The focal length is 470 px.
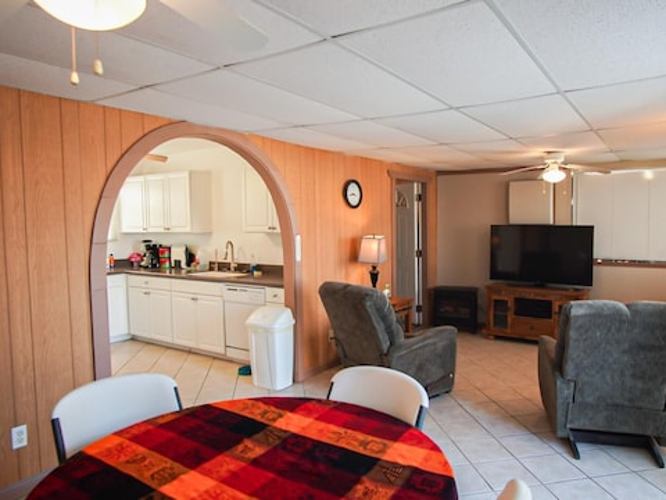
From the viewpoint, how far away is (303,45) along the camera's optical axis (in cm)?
191

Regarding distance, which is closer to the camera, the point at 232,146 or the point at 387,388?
the point at 387,388

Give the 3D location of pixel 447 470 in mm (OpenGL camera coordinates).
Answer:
(355, -678, -1419)

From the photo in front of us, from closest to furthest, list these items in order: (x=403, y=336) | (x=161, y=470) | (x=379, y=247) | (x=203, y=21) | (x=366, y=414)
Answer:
(x=203, y=21)
(x=161, y=470)
(x=366, y=414)
(x=403, y=336)
(x=379, y=247)

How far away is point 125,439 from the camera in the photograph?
1.72 meters

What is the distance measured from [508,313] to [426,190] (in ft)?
6.62

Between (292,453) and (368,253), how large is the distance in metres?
3.54

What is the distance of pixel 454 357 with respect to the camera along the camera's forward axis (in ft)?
13.0

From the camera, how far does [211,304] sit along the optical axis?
5.13m

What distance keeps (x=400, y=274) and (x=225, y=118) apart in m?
4.00

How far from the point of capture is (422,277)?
6581 millimetres

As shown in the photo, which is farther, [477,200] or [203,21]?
[477,200]

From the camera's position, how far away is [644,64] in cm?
205

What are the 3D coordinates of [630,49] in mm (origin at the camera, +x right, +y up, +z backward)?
(1249, 841, -1869)

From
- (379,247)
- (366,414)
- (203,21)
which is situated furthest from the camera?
(379,247)

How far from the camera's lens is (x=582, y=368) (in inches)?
110

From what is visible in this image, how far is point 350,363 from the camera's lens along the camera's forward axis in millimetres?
3979

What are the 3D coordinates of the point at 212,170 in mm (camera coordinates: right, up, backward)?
(-1465, 985, -5925)

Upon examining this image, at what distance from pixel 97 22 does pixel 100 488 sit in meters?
1.24

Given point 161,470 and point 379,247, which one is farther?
point 379,247

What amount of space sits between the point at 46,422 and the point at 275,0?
263 centimetres

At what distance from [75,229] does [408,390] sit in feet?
7.21

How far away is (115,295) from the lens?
597 cm
